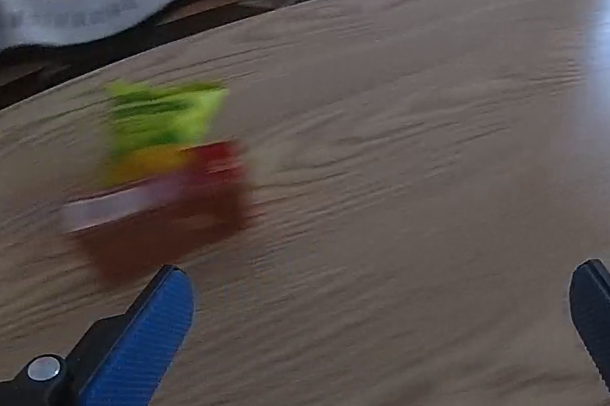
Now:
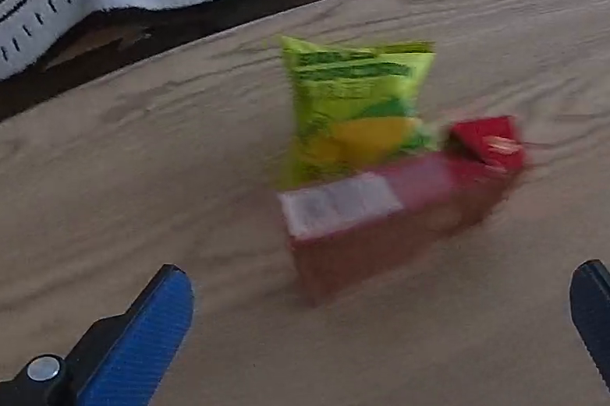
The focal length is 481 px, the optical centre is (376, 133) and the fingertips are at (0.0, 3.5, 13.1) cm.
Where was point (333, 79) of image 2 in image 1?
[131, 116]
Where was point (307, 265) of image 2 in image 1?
[98, 257]
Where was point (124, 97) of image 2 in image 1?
[9, 130]
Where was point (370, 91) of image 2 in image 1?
[153, 125]
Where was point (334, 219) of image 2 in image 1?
[99, 221]
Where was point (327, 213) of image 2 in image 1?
[98, 217]
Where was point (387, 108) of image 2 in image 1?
[166, 138]
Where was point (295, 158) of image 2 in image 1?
[106, 178]
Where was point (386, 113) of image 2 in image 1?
[165, 141]
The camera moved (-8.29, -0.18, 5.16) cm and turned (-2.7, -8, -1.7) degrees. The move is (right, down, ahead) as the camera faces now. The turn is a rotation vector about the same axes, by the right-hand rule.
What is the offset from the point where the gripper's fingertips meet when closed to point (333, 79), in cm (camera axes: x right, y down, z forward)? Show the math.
Match in image 1: (131, 116)
Lens distortion: too large to triangulate
Depth by eye ≈ 22.2 cm
Right of the camera = (x - centre x) × depth / focal length = (333 - 376) × 22.2 / 481 = -2.0 cm
Down from the camera = (y - centre y) × depth / focal length = (79 - 133) × 22.2 / 481 = -2.5 cm
From the fingertips = (right, down, depth) - fingertips = (-2.0, -2.5, 22.2) - (0.0, 3.5, 13.1) = (-2.0, -6.0, 9.1) cm
Between the fingers? no
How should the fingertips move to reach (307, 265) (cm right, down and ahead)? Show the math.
Match in image 1: (98, 257)
Lens distortion: too large to triangulate
Depth by eye ≈ 15.8 cm
Right of the camera ≈ -2.3 cm
Down from the camera ≈ 4.5 cm
From the fingertips = (right, down, depth) - fingertips = (-2.3, 4.5, 15.8) - (0.0, 3.5, 13.1) = (-2.3, 1.0, 2.7) cm
Between the fingers? no
